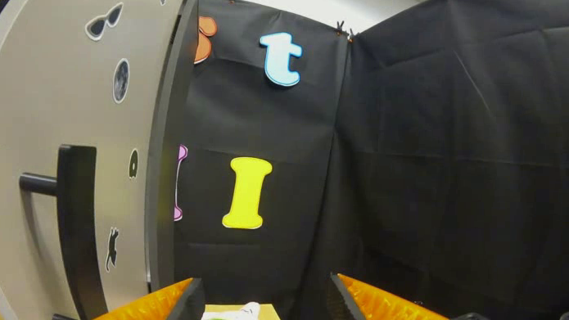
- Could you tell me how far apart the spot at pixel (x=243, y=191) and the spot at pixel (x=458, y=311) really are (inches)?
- The direct distance between the spot at pixel (x=243, y=191) and the spot at pixel (x=458, y=311) works out to 33.6 inches.
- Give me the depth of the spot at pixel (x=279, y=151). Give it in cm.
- The camera is separated from the spot at pixel (x=279, y=151) by 103.6 centimeters.
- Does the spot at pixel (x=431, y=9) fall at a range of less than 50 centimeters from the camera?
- no
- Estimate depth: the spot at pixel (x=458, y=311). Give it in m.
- The estimated depth of the spot at pixel (x=458, y=311) from the camera is 0.467 meters.
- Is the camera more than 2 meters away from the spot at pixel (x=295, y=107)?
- no
